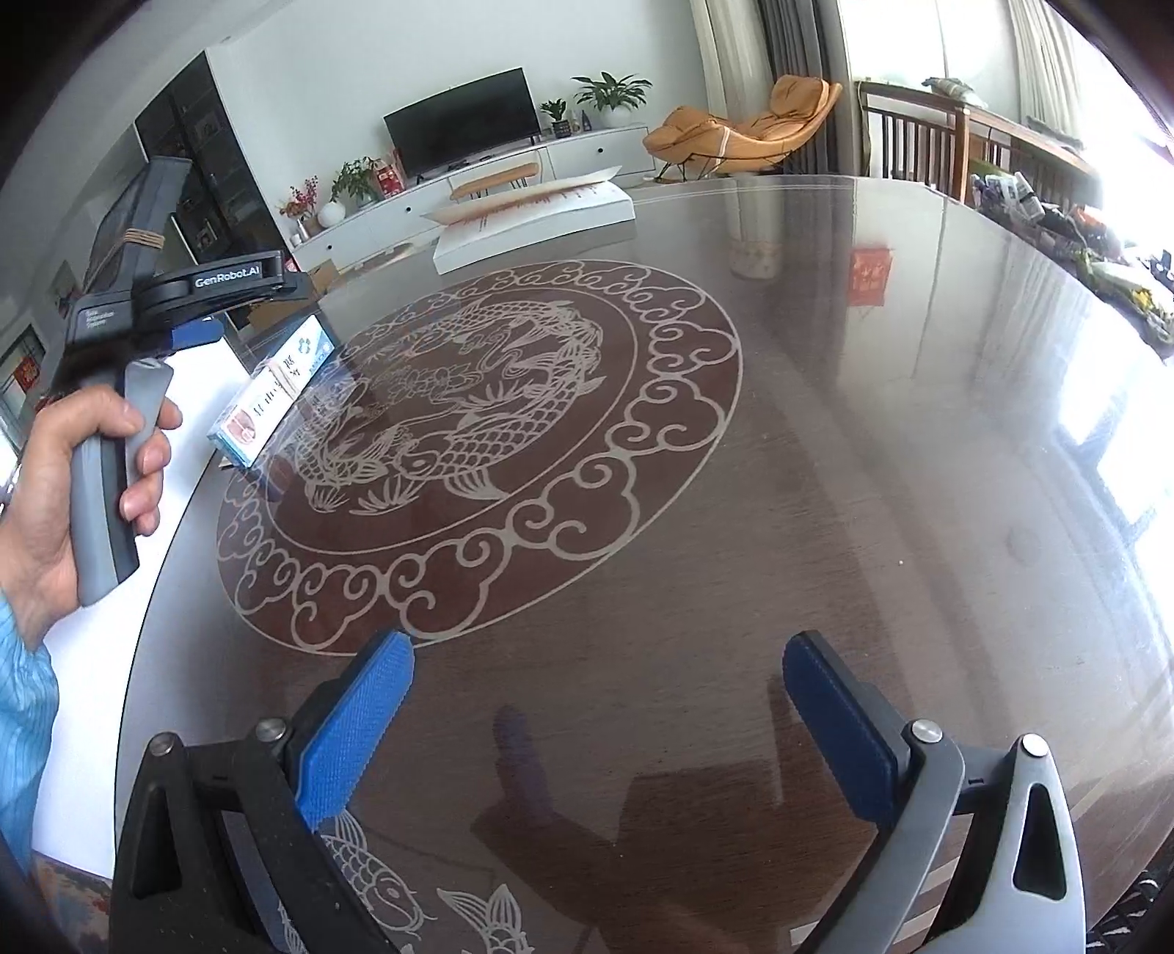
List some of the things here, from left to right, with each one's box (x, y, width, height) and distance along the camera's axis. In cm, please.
1. white tv cabinet: [291, 125, 364, 146], 220.6 cm
2. white round vase: [317, 201, 29, 27], 211.4 cm
3. green potted plant: [328, 156, 52, 52], 201.9 cm
4. white box: [434, 181, 201, 93], 38.3 cm
5. wooden stool: [451, 162, 90, 40], 188.1 cm
6. white round vase: [600, 106, 35, 23], 192.7 cm

